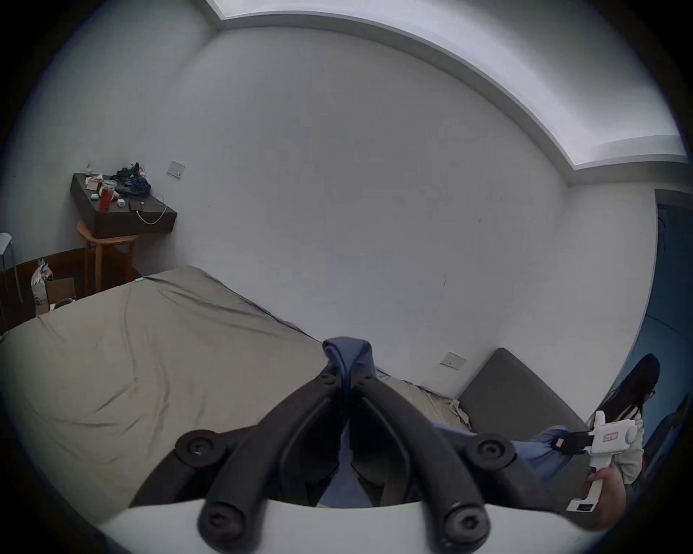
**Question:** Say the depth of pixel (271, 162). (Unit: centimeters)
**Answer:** 92.6 centimeters.

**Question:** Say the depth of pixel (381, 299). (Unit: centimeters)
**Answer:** 105.8 centimeters.

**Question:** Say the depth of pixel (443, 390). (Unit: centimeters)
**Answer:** 118.6 centimeters.

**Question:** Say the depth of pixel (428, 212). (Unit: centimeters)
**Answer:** 95.8 centimeters.

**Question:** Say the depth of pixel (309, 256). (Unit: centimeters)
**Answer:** 102.4 centimeters.

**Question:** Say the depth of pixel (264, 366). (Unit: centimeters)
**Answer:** 72.5 centimeters.

